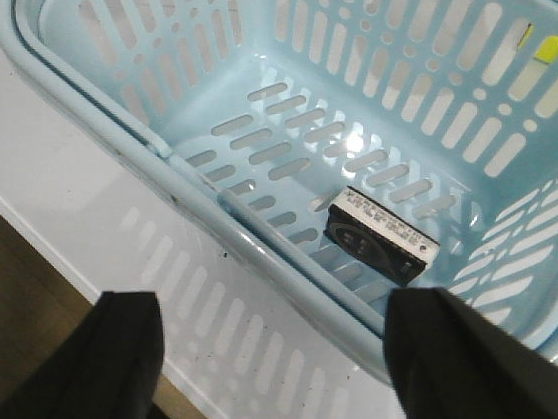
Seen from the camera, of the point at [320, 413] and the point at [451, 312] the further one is the point at [320, 413].
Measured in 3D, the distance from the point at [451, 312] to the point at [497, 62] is 259 mm.
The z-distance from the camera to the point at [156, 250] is 390 mm.
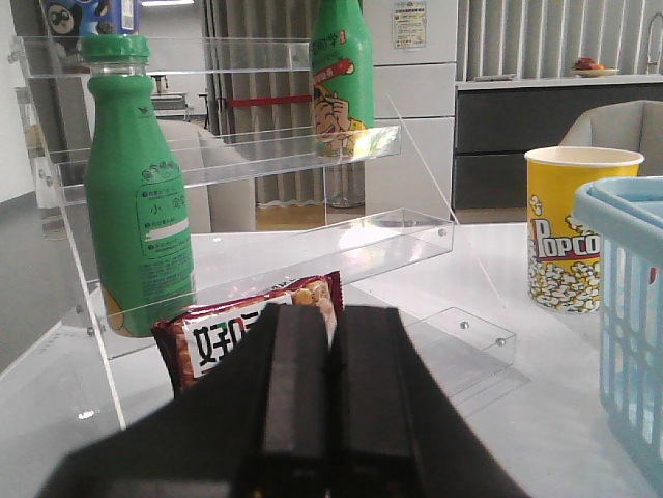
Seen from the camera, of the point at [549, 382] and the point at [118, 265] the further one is the point at [549, 382].
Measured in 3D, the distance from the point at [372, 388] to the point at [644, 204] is 402 mm.
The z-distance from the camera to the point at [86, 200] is 354 mm.
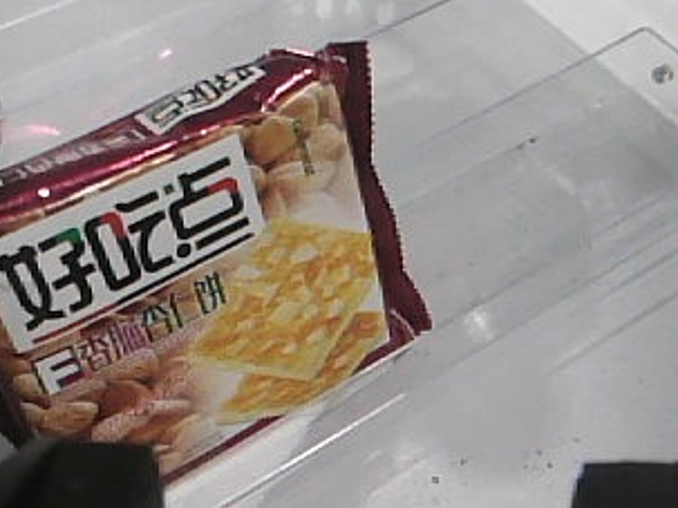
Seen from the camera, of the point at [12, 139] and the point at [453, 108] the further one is the point at [453, 108].
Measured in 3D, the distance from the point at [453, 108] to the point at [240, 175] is 200 mm.
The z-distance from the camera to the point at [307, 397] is 375 mm.
